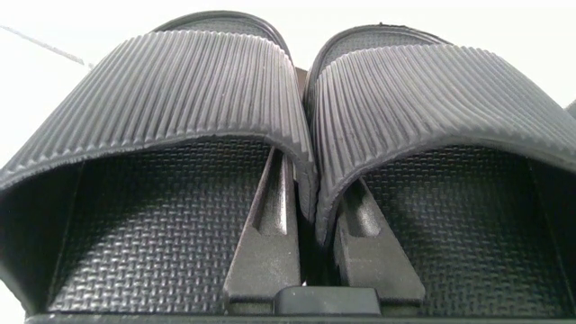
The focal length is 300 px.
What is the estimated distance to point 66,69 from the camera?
1.51 meters

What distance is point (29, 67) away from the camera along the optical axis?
5.055ft

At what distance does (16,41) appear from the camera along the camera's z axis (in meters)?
1.62

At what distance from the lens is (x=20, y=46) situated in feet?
5.26

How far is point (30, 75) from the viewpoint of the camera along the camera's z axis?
1519 mm
